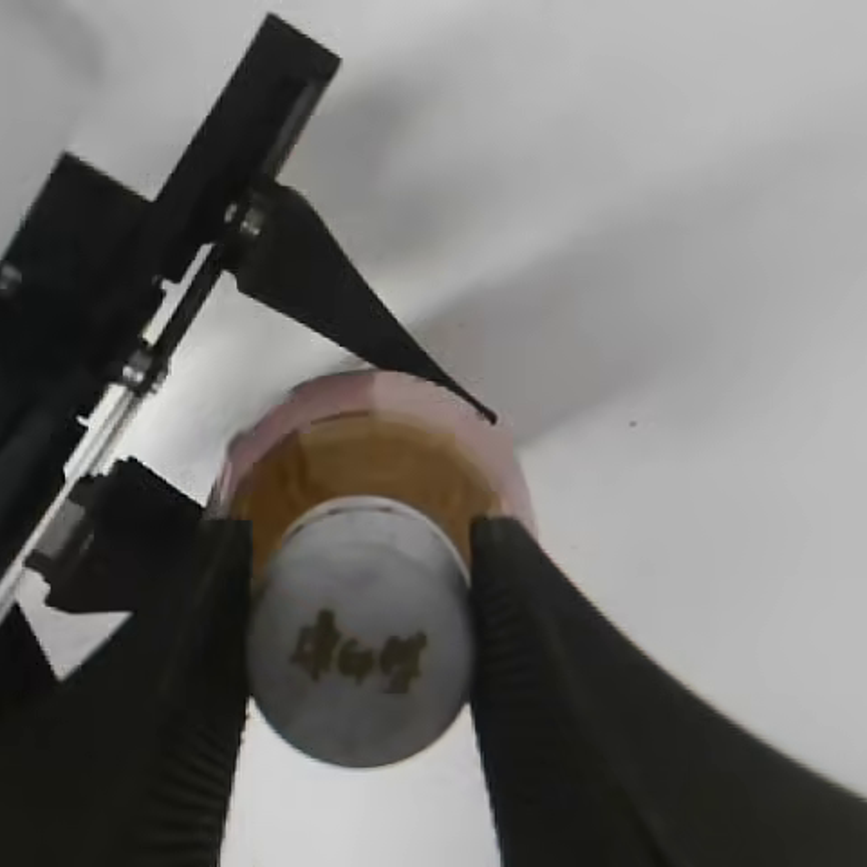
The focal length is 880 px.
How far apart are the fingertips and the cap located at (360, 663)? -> approximately 1.3 centimeters
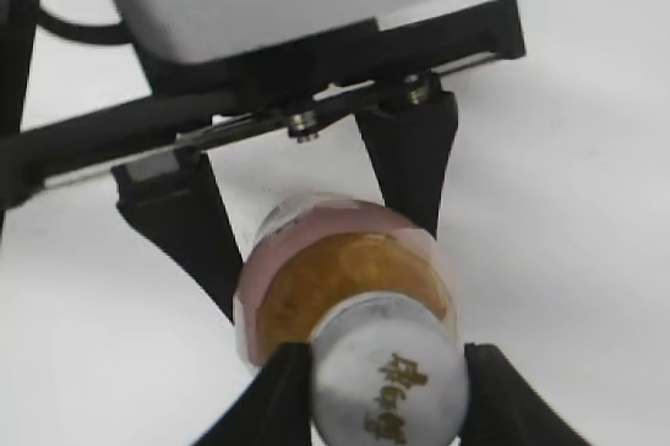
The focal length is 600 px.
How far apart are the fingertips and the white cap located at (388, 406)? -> approximately 0.9 centimeters
